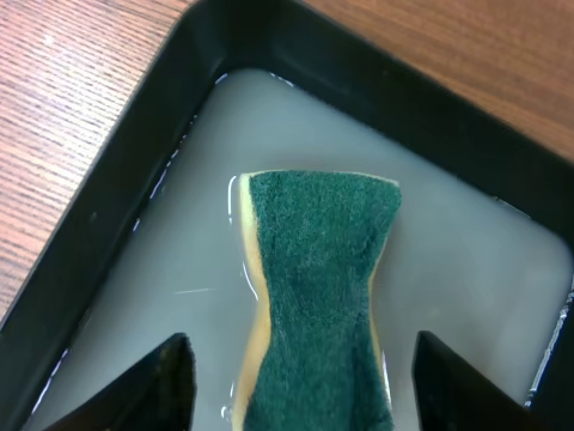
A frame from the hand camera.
### What distance is pixel x=573, y=273 from the camera at?
6.2 inches

### 4.3 inches: is pixel x=310, y=131 farther than that from the camera?
yes

### Which one's further back, pixel x=124, y=328 or pixel x=508, y=89?
pixel x=508, y=89

